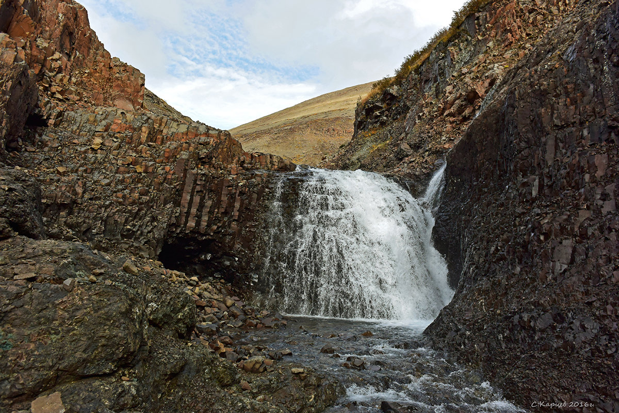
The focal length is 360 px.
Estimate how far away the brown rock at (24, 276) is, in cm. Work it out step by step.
Edges: (13, 278), (36, 275)
True span ≈ 25.7 cm
Apparent span = √((36 - 13)² + (278 - 275)²) = 23 px
Depth = focal length · true span / apparent span = 360 · 25.7 / 23 = 402.3 cm
